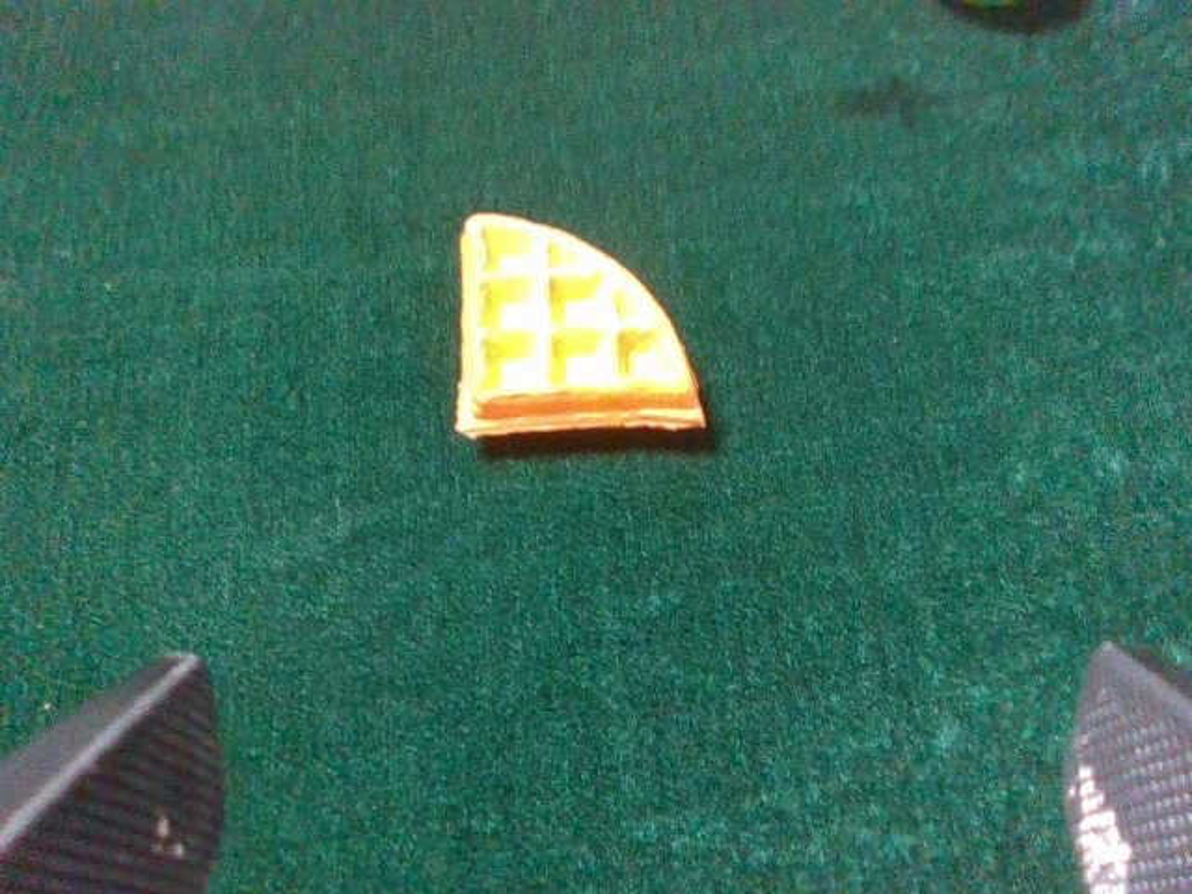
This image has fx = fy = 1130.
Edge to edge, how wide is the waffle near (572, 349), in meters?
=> 0.073m
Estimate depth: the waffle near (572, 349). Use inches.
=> 15.4in
